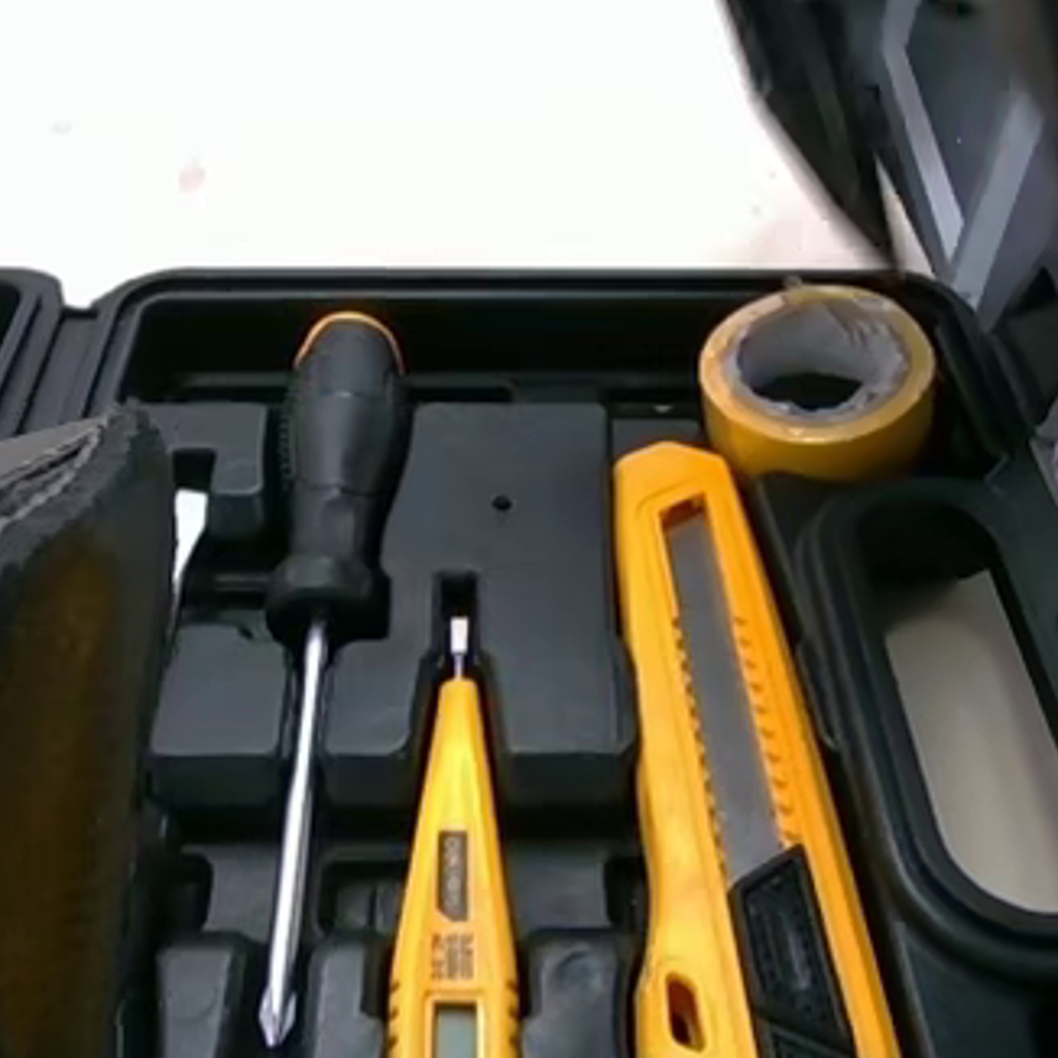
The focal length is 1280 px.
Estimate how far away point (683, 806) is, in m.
0.200
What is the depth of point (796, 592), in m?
0.227
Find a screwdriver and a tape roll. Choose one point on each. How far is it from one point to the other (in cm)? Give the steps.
Screwdriver: at (342, 413), depth ≈ 24.8 cm
Tape roll: at (819, 378), depth ≈ 26.2 cm
Offset across the image ≈ 9.6 cm
Depth offset = 26.2 - 24.8 = 1.4 cm
Straight-line distance = √(offset across the image² + depth offset²) = √(9.6² + 1.4²) = 9.7 cm
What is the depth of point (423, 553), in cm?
23.4
